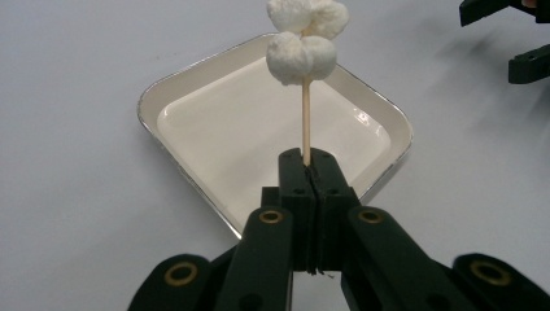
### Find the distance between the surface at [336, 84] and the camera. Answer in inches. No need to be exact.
The surface at [336, 84] sits 9 in from the camera.

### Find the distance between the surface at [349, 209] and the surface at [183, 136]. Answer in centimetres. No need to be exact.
Taking depth into account, the surface at [349, 209] and the surface at [183, 136] are 15 cm apart.

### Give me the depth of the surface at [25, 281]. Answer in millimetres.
From the lens, the surface at [25, 281] is about 136 mm away.

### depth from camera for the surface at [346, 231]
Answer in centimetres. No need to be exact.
The distance from the camera to the surface at [346, 231] is 7 cm.

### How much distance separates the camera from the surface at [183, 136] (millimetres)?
The range from the camera to the surface at [183, 136] is 192 mm.

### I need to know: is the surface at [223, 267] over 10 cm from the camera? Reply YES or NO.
NO

